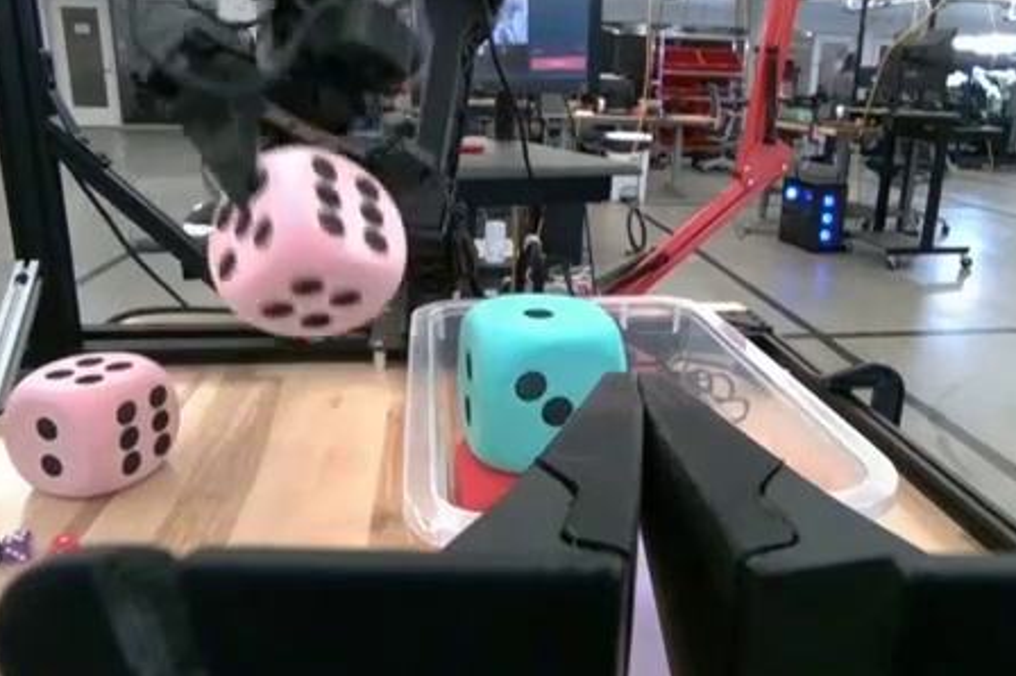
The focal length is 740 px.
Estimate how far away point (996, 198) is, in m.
6.151
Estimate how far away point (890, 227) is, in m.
5.024
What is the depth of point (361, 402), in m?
0.666
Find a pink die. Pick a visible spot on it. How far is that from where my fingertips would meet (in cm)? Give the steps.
Where the fingertips would meet: at (638, 401), depth ≈ 10.9 cm
Pink die: at (94, 407), depth ≈ 48.3 cm
Ahead = object depth - fingertip depth = 48.3 - 10.9 = 37.4 cm
Right of the fingertips ≈ -32.1 cm
Down from the fingertips ≈ 6.8 cm
Total distance = √(ahead² + right² + down²) = √(37.4² + (-32.1)² + 6.8²) = 49.8 cm
